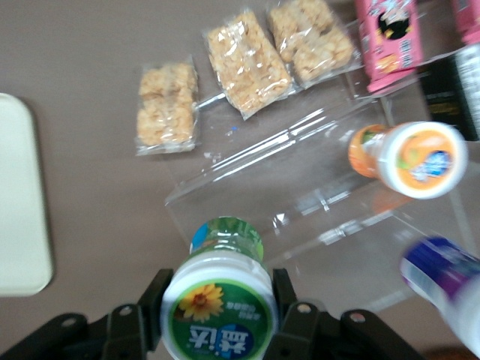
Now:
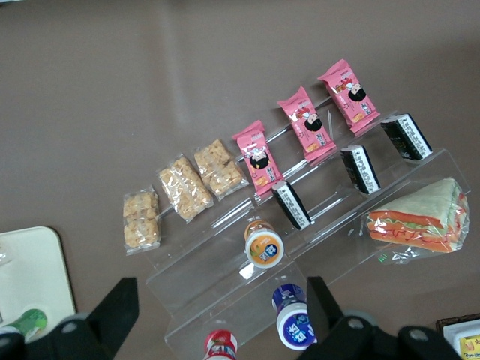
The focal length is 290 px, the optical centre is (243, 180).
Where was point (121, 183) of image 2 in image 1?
[141, 45]
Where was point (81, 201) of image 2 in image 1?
[74, 65]
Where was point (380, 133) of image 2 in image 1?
out of view
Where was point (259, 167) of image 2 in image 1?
[389, 36]
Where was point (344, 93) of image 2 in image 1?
out of view
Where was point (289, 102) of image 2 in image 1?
out of view
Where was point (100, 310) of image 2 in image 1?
on the gripper
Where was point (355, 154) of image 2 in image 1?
out of view
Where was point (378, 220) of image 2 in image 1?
out of view
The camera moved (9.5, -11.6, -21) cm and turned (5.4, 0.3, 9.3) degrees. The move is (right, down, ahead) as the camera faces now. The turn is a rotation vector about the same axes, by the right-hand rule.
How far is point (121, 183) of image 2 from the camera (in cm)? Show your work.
Match in image 1: (141, 45)
Lens distortion: small
Corrected for the turn = (141, 45) rotated by (-5.4, -0.3, -9.3) degrees = (125, 94)
Parallax in y = 94 − 183 = -89 px
Pixels from centre = 94 − 180 = -86 px
Depth = (focal length × move down − pixels from centre × move ahead) ÷ parallax = (290 × (-11.6) − (-86) × (-21)) ÷ (-89) = (-3364 − 1806) ÷ (-89) = -5170 ÷ (-89) = 58.1 cm
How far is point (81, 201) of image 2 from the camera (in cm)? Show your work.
Match in image 1: (74, 65)
Lens distortion: small
Corrected for the turn = (74, 65) rotated by (-5.4, -0.3, -9.3) degrees = (63, 123)
Parallax in y = 123 − 201 = -78 px
Pixels from centre = 123 − 180 = -57 px
Depth = (focal length × move down − pixels from centre × move ahead) ÷ parallax = (290 × (-11.6) − (-57) × (-21)) ÷ (-78) = (-3364 − 1197) ÷ (-78) = -4561 ÷ (-78) = 58.5 cm
